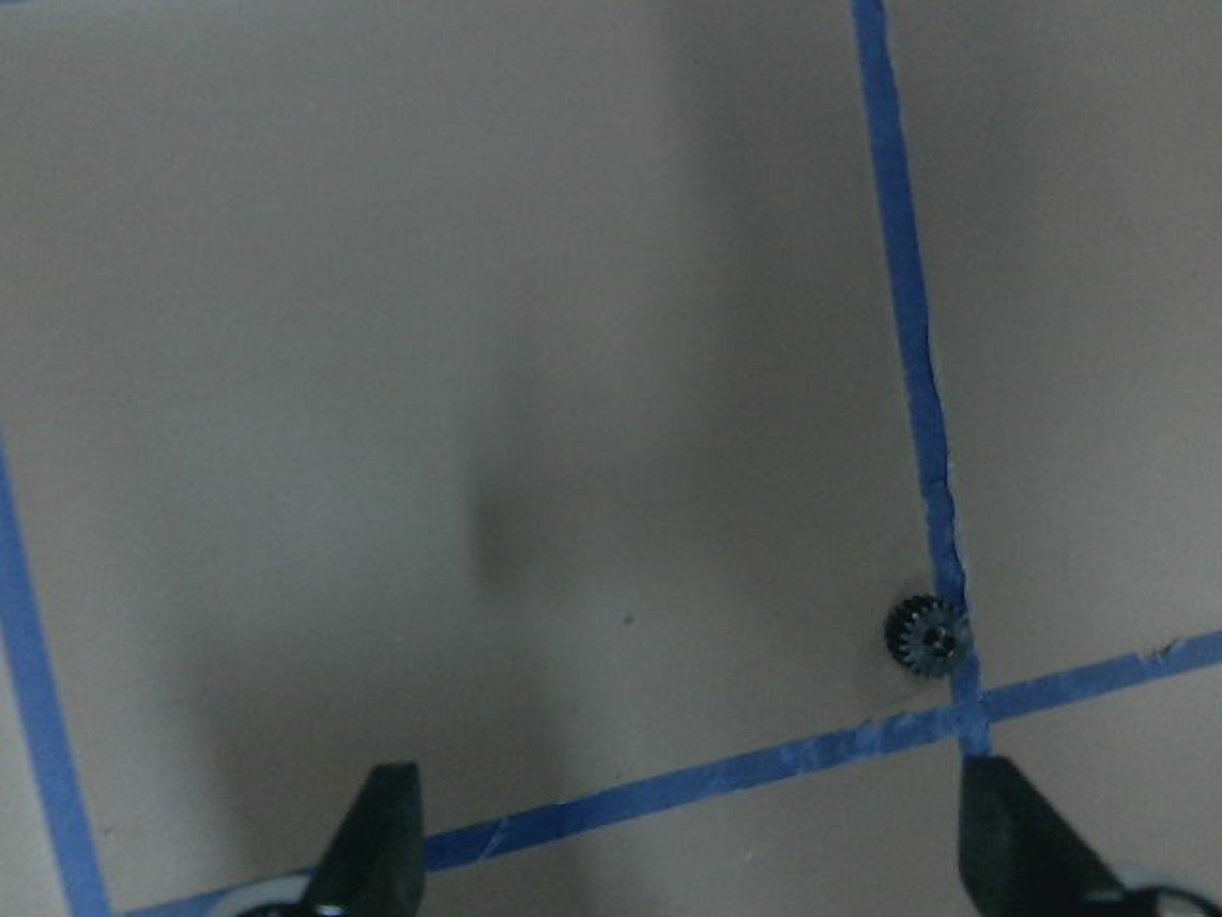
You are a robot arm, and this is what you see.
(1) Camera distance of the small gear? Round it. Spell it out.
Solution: Twenty-four centimetres.
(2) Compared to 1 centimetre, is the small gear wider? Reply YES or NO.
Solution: YES.
